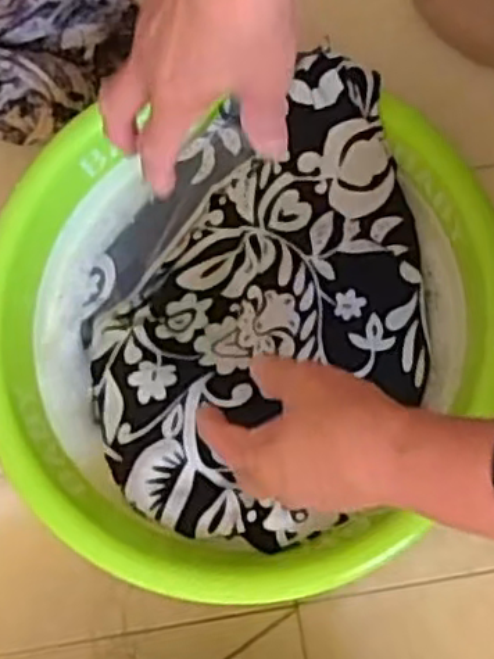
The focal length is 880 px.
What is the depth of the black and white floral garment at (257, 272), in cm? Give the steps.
Opposite edges: (379, 76), (138, 513)
True span ≈ 33.7 cm
Span in pixels = √((379 - 138)² + (513 - 76)²) = 499 px
Distance = focal length · true span / span in pixels = 880 · 33.7 / 499 = 59.4 cm
